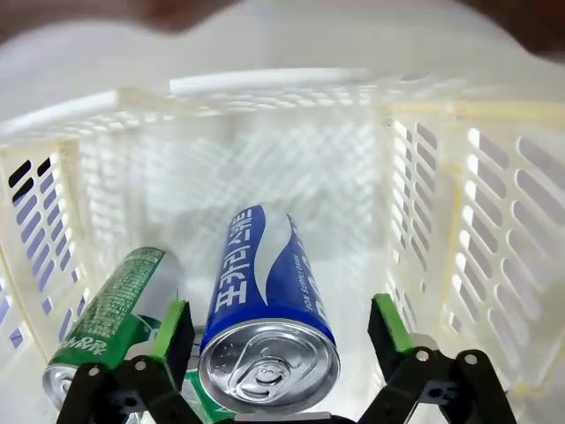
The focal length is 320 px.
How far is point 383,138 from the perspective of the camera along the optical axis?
0.21 m

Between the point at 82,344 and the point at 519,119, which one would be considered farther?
the point at 82,344

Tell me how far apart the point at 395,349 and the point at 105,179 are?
21.0cm

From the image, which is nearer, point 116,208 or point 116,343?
point 116,343

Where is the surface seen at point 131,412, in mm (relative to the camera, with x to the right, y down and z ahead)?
(-51, 67, 87)

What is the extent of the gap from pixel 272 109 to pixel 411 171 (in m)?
0.10

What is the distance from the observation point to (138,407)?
0.281 ft

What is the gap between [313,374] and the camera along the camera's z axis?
0.352 feet

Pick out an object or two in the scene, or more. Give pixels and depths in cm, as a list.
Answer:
- Shopping basket (441, 222): 14.9 cm
- green can (107, 328): 13.4 cm
- blue can (266, 292): 11.4 cm

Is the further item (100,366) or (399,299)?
(399,299)

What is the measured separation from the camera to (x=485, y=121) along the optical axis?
105 mm

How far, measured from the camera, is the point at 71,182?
0.20 metres

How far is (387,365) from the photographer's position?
105mm

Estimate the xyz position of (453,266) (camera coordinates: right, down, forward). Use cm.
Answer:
(8.3, 2.4, 13.9)

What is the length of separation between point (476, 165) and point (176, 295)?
199 mm

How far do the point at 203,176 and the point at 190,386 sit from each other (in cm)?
15.4

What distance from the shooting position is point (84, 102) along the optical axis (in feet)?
0.24

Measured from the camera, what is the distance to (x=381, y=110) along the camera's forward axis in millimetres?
203
